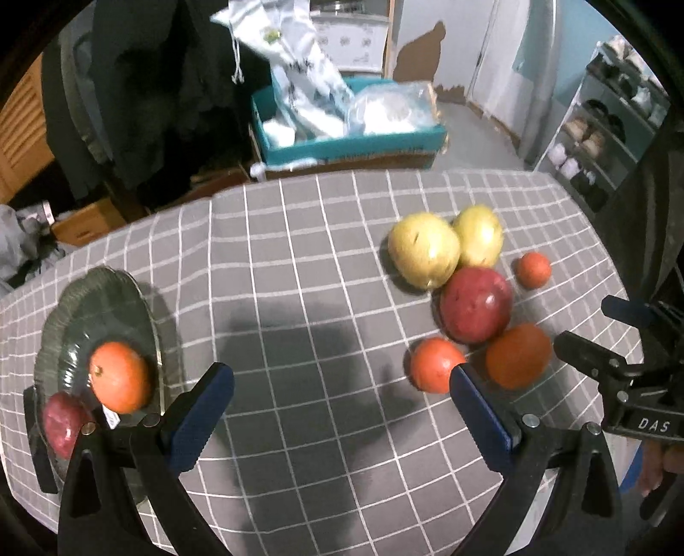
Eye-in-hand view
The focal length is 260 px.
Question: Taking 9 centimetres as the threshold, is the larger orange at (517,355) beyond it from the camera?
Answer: Yep

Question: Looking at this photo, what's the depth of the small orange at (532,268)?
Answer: Approximately 24.2 centimetres

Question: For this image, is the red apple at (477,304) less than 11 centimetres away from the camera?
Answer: Nope

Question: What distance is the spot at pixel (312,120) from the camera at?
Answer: Approximately 39.8 centimetres

